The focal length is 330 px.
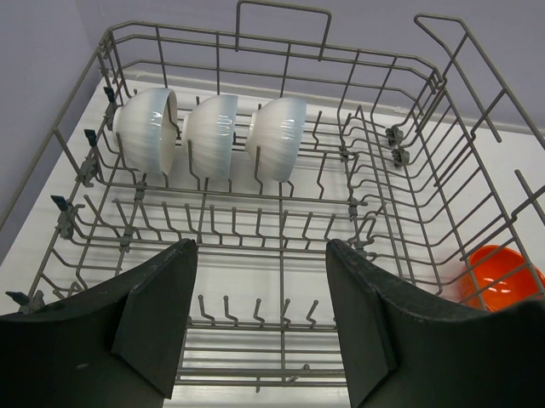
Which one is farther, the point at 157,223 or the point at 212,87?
the point at 212,87

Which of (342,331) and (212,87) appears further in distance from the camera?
(212,87)

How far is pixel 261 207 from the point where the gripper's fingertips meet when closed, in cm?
33.3

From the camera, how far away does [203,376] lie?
0.351 meters

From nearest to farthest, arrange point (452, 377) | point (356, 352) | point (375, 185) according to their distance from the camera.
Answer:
point (452, 377) → point (356, 352) → point (375, 185)

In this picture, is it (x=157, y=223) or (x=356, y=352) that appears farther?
(x=157, y=223)

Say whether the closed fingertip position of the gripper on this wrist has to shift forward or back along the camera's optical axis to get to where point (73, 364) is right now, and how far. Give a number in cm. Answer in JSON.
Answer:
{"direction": "back", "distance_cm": 8.9}

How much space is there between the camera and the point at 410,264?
453mm

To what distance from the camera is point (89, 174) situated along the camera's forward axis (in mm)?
412

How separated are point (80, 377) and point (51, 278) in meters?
0.411

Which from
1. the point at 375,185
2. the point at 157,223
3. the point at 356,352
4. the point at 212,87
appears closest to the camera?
the point at 356,352

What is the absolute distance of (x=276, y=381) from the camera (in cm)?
35.9

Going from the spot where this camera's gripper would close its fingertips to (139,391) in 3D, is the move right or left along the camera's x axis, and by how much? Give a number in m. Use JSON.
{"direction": "left", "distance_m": 0.030}

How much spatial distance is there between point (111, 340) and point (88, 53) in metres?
0.686

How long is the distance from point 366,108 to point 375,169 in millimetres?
179

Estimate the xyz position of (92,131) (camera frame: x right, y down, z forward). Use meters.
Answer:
(-0.220, -0.093, 0.397)

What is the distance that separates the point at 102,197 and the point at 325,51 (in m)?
0.438

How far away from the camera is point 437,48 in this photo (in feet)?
1.886

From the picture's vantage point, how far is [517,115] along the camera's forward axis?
69.0 cm

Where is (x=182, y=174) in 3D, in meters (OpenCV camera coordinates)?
(-0.137, -0.051, 0.494)

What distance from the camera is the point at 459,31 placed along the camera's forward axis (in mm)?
549

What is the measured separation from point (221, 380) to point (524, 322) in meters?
0.373

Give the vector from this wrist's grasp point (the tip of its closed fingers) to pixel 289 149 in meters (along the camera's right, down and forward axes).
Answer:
(0.024, -0.090, 0.260)

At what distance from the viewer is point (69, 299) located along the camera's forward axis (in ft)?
0.271

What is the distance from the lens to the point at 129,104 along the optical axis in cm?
40.5

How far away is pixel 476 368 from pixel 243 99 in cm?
61.9

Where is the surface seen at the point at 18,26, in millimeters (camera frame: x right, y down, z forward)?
(-336, -239, 433)
